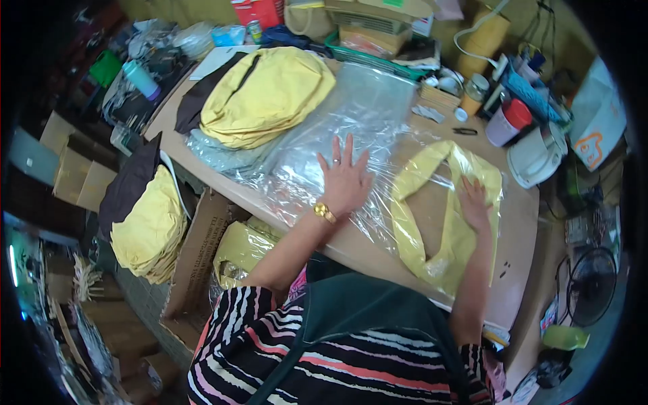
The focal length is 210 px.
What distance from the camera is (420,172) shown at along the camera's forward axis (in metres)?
0.42

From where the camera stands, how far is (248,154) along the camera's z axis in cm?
45.5

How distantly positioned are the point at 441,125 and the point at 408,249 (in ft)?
1.23

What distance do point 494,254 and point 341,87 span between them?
2.027 feet

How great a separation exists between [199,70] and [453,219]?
1108 millimetres

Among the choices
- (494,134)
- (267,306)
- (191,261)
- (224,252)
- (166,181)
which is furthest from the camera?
(224,252)

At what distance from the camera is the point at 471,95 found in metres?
0.43

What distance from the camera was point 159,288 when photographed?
4.263 ft

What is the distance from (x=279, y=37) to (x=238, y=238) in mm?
854

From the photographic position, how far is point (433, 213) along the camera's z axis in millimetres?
436

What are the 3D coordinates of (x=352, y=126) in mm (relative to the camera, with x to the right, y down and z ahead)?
(74, -187, 464)

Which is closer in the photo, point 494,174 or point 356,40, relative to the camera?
point 494,174

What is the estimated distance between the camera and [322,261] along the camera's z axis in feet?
1.64

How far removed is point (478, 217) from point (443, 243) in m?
0.10

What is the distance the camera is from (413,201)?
0.45m

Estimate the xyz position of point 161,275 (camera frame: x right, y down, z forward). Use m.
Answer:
(-0.657, 0.288, 0.631)

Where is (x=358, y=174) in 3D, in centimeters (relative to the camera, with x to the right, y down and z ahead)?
(7.5, -6.2, 40.9)

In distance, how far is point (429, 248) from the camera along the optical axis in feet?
1.38

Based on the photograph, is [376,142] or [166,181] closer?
[376,142]

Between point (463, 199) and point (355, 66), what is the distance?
0.51 metres

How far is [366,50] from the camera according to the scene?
0.48 metres

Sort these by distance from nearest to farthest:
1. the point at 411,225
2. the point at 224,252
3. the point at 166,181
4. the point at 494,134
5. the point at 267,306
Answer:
the point at 267,306
the point at 411,225
the point at 494,134
the point at 166,181
the point at 224,252
